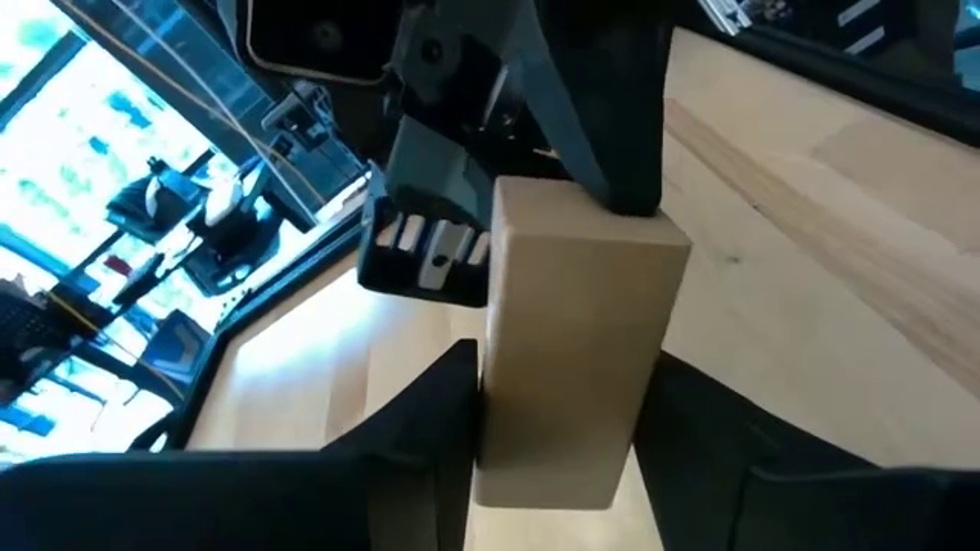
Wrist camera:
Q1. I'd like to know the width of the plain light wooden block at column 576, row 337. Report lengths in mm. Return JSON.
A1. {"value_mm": 29}

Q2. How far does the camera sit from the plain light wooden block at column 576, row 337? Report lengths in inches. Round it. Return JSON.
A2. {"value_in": 3}

